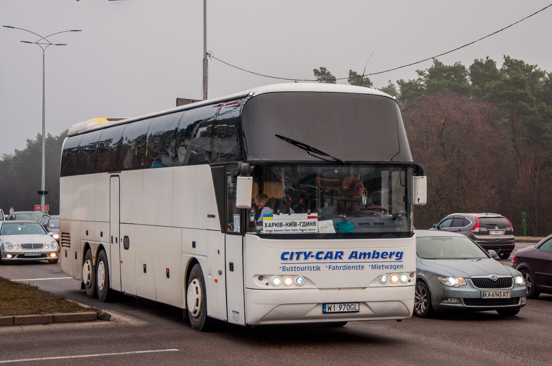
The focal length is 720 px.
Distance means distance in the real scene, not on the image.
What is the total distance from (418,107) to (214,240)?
55.1 m

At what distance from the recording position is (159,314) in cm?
1291

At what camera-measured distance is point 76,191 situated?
16676 mm

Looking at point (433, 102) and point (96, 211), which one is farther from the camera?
point (433, 102)

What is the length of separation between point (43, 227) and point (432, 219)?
3842 centimetres

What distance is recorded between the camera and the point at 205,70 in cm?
2695

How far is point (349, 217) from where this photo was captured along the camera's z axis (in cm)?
926

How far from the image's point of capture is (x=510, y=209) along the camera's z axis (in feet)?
219

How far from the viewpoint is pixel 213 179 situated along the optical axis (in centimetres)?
1014

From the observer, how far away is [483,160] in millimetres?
64422

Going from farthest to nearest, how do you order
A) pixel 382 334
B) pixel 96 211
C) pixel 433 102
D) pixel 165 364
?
pixel 433 102 > pixel 96 211 > pixel 382 334 > pixel 165 364

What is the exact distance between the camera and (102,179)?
15.0m

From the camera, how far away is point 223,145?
390 inches

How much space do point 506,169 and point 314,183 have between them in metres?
63.6

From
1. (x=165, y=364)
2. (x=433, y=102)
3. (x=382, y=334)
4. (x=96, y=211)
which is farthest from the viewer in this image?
(x=433, y=102)

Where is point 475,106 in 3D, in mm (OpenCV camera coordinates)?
(16013, -6117, 57672)

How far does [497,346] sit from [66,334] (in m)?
5.95

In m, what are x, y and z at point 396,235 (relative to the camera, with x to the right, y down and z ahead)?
(1.59, 0.69, 9.50)

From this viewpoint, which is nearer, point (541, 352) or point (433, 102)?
point (541, 352)

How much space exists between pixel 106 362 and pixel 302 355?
2318 mm

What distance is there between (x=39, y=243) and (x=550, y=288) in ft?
56.5

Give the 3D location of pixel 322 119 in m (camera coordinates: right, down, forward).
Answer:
(0.61, -0.84, 9.49)

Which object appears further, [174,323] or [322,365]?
[174,323]
